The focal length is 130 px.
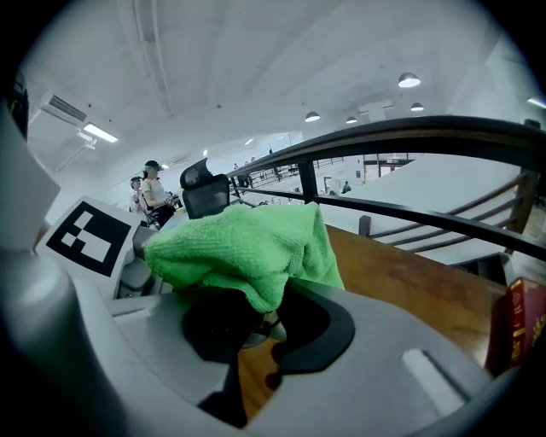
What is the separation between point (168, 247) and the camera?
0.215 feet

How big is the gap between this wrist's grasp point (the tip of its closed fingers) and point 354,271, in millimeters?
225

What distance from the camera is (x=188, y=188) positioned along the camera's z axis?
89.9cm

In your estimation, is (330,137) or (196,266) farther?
(330,137)

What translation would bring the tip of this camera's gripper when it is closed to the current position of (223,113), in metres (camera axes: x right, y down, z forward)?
(-1.488, -3.058, 3.038)

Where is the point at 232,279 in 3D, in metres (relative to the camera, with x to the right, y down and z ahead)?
(-0.027, 0.042, 0.076)

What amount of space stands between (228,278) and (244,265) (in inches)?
0.72

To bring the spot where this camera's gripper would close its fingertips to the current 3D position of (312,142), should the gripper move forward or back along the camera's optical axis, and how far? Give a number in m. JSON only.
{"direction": "forward", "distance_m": 0.295}

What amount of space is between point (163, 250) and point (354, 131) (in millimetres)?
424

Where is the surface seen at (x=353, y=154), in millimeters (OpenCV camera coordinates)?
(225, -171, 313)

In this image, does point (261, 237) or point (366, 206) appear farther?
point (366, 206)

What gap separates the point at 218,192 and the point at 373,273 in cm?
87.2

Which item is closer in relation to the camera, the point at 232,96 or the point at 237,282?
the point at 237,282

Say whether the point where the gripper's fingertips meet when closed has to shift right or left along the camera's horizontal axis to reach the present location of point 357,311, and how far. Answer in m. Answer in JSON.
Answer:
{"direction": "right", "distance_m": 0.048}

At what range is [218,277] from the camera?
7.6 centimetres

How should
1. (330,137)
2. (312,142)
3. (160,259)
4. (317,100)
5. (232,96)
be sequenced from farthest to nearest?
(317,100)
(232,96)
(312,142)
(330,137)
(160,259)

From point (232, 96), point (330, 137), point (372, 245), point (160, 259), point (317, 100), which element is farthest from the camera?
point (317, 100)

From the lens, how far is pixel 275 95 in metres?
3.292

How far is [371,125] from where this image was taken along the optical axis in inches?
9.09

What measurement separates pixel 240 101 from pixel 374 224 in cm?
451.1

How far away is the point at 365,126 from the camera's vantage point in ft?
0.801

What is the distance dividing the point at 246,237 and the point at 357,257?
0.956 ft

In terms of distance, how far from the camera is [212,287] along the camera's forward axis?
7.4cm

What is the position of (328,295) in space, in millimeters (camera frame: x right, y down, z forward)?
(31, 47, 65)

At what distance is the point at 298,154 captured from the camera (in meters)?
0.481

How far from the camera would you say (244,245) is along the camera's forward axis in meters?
0.074

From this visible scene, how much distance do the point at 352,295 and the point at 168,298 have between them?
10.4 centimetres
